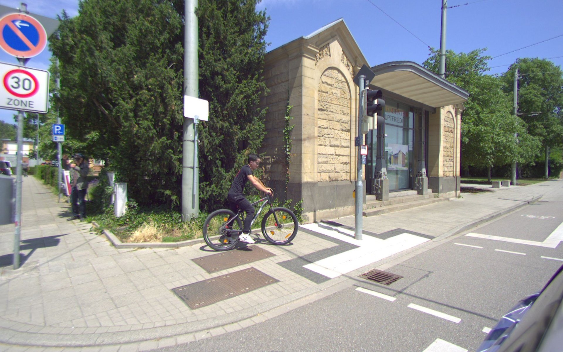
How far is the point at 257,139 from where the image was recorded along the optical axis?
716 cm

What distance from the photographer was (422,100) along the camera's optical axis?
1242 cm

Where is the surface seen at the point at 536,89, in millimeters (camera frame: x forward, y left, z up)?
(31156, -27717, 8598)

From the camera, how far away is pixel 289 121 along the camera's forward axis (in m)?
7.65

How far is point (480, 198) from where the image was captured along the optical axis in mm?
14036

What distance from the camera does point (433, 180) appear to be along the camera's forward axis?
1350cm

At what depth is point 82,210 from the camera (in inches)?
278

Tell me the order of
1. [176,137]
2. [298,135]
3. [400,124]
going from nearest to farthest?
1. [176,137]
2. [298,135]
3. [400,124]

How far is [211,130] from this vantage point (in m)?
6.74

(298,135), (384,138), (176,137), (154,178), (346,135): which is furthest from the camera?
(384,138)

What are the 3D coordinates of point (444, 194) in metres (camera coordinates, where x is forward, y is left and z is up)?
(13.46, -7.70, -0.95)

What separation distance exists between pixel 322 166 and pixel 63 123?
6.46 metres

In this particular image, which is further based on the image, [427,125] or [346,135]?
[427,125]

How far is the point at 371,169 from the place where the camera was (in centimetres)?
1046

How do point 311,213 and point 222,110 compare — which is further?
point 311,213

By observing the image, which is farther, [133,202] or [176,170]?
[133,202]

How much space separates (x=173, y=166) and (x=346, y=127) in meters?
4.99

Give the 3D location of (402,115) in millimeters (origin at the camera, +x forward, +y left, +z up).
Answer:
(12280, -5270, 2330)

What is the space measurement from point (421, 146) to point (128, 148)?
1116cm

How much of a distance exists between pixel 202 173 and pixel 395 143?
26.5 feet

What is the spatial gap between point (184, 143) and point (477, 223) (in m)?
8.12

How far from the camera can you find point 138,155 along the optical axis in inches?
258

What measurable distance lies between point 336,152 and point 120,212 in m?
5.65
